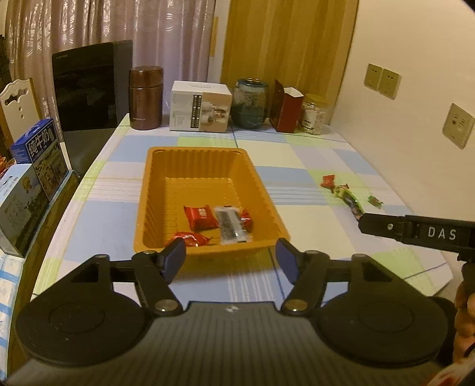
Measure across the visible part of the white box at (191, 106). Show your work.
Real span ≈ 18.2 cm
Opposite edges: (170, 105), (230, 108)
Apparent span = √((230 - 170)² + (108 - 105)²) = 60 px
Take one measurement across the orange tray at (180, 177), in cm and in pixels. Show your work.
Real span ≈ 21.5 cm
Opposite edges: (139, 200), (271, 202)
Apparent span = √((271 - 139)² + (202 - 200)²) = 132 px
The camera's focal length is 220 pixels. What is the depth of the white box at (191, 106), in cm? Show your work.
Distance from the camera = focal length × real span / apparent span = 220 × 18.2 / 60 = 66.7 cm
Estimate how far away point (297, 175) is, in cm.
55.9
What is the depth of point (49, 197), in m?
0.692
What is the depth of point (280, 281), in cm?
31.6
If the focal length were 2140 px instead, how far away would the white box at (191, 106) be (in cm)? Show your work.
Distance from the camera = focal length × real span / apparent span = 2140 × 18.2 / 60 = 649.1 cm
